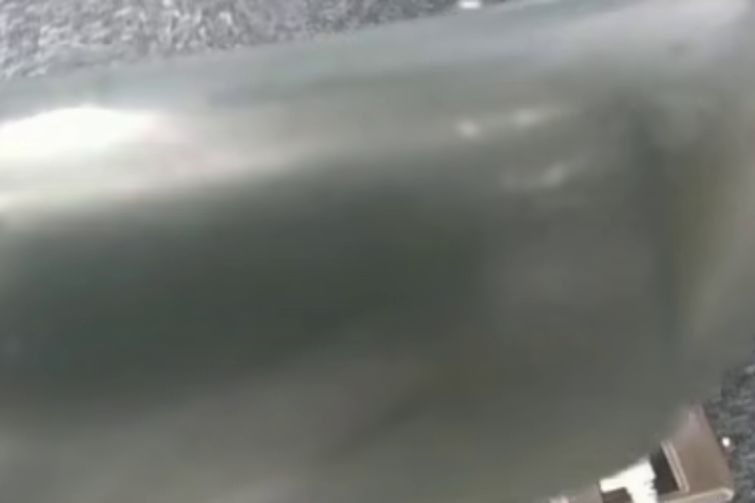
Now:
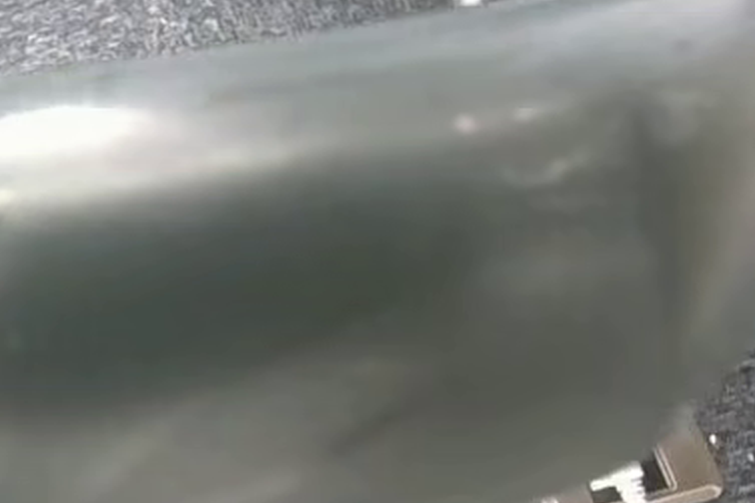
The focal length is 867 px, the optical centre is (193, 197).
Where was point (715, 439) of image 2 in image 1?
[729, 442]
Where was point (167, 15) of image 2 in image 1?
[180, 8]
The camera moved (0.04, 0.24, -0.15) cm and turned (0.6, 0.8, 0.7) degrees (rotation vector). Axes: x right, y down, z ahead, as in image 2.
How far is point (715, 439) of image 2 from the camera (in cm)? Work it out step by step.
Match in image 1: (729, 442)
Lens distortion: small
With the camera's turn undone = (729, 442) rotated by (-0.6, -0.8, -0.7) degrees = (717, 443)
Disparity in y = 443 - 439 = 4 px, too small to triangulate
Estimated depth: about 52.4 cm
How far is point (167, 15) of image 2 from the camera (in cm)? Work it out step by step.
Match in image 1: (180, 8)
Lens distortion: small
With the camera's turn undone = (180, 8) rotated by (-0.6, -0.8, -0.7) degrees = (166, 18)
Disparity in y = 18 - 15 = 3 px, too small to triangulate
Estimated depth: about 71.4 cm
